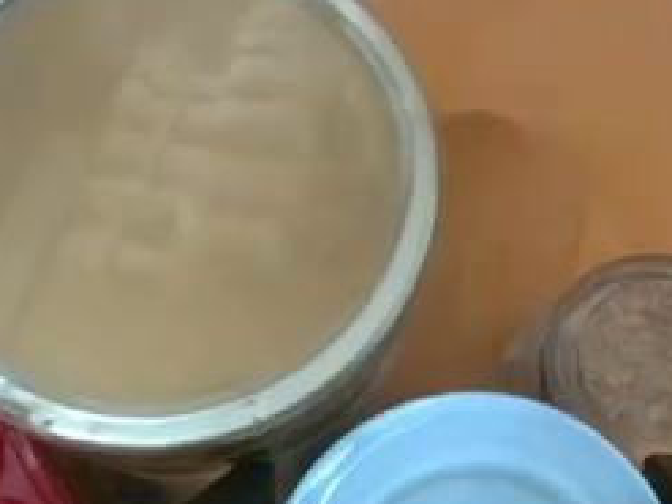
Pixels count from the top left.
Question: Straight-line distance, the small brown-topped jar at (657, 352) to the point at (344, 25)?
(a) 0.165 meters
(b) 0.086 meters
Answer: (b) 0.086 meters

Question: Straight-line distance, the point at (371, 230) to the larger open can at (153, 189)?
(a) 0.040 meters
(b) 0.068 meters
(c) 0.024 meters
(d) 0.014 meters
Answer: (c) 0.024 meters

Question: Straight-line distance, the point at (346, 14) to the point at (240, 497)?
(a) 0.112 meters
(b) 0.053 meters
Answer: (b) 0.053 meters

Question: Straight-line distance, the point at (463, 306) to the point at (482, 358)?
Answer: 0.013 meters

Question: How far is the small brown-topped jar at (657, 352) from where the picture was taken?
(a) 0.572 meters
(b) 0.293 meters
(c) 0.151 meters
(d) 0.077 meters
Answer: (c) 0.151 meters

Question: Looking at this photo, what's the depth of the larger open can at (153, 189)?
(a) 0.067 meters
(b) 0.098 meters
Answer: (b) 0.098 meters

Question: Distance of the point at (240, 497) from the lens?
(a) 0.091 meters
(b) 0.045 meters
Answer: (a) 0.091 meters

